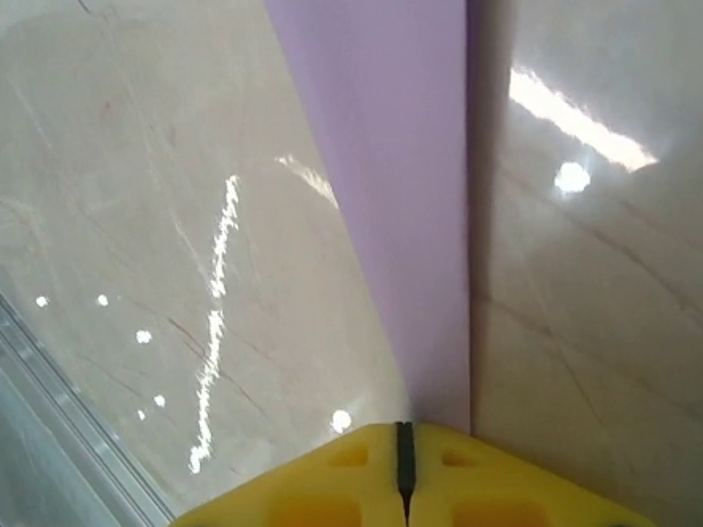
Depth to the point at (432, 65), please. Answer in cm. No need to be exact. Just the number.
6
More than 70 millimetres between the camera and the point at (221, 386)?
Yep
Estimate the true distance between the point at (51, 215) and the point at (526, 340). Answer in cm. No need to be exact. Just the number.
14
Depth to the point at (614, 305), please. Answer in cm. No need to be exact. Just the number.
6
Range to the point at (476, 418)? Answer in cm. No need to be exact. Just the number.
8
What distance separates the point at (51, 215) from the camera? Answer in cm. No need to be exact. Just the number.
17
